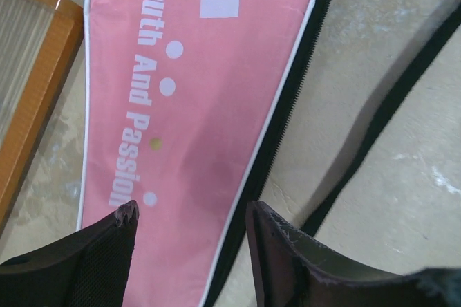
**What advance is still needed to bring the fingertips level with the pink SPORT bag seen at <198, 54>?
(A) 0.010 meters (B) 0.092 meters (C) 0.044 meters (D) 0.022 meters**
B

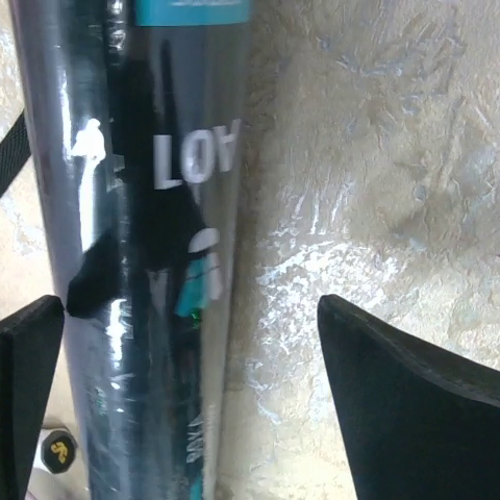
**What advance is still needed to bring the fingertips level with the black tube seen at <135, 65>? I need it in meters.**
0.015 meters

